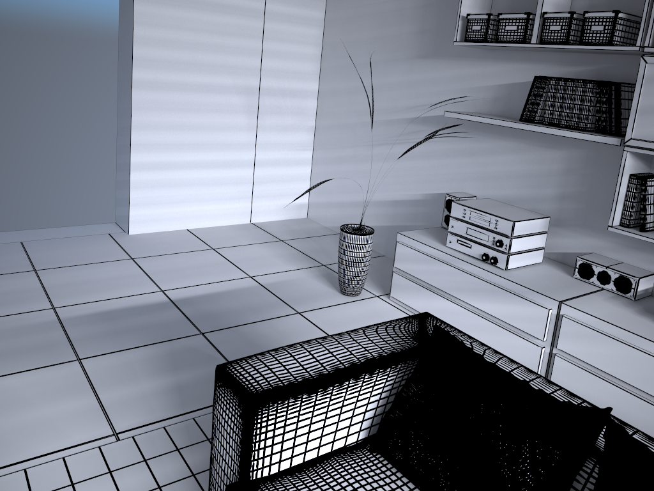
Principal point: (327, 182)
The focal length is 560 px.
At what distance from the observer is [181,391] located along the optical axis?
95.6 inches

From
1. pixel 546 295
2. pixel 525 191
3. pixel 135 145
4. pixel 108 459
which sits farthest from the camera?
pixel 135 145

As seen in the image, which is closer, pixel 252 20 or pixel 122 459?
pixel 122 459

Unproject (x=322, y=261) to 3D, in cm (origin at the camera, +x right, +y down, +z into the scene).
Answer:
(-4, 59, 421)

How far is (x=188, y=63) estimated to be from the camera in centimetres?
437

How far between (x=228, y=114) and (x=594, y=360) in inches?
127

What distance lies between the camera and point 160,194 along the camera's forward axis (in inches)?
176

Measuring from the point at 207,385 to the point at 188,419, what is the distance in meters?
0.24

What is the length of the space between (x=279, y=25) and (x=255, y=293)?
7.73 ft

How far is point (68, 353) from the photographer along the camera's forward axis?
2.64 meters

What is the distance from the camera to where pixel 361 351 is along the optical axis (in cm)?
178

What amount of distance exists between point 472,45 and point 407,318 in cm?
191

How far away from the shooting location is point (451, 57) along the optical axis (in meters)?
3.83

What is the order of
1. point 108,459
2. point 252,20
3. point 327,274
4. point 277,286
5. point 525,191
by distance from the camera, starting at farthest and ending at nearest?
point 252,20 → point 327,274 → point 277,286 → point 525,191 → point 108,459

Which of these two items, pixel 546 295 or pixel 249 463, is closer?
pixel 249 463

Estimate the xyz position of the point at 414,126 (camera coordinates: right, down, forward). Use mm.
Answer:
(645, -415, 4136)

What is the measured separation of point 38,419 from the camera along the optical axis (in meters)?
2.16

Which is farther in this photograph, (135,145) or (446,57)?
(135,145)

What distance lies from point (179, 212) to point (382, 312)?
201 cm

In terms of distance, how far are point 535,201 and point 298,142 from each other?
2.36m

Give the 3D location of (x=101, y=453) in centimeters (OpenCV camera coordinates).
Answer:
(-81, 97, 201)

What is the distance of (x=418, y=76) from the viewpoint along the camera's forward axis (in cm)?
409

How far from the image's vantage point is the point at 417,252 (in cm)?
336
